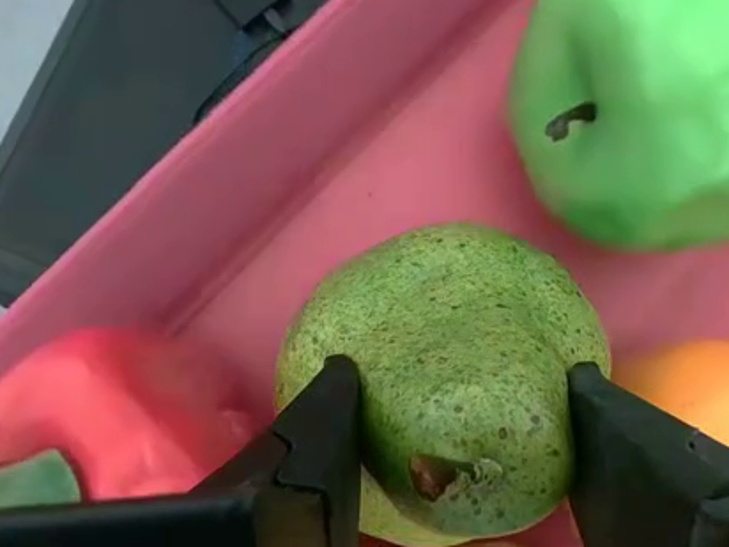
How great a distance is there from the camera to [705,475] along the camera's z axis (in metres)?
0.06

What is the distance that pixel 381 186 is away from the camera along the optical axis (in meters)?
0.17

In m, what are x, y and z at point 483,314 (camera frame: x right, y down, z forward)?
(0.019, 0.007, 0.090)

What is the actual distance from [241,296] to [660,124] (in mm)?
120

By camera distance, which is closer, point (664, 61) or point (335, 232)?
point (664, 61)

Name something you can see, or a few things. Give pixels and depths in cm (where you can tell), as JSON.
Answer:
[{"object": "green apple", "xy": [680, 91], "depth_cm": 10.4}, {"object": "green pear", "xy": [446, 374], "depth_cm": 8.2}, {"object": "red pepper", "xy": [61, 427]}, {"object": "pink bin", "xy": [291, 188], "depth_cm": 17.0}]

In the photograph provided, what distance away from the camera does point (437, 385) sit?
0.08 metres

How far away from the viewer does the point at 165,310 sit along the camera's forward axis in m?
0.17

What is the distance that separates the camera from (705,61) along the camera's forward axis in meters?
0.10

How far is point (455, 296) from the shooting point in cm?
9.4

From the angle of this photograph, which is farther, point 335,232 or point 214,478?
point 335,232

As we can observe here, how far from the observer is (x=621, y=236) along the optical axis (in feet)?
0.43

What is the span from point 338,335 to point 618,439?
48mm

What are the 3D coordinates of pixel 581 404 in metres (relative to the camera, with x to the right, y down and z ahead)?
(0.033, 0.020, 0.084)

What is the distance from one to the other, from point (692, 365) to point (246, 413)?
0.11m

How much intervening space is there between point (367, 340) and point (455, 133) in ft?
0.32

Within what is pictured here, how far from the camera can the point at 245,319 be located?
0.565 ft
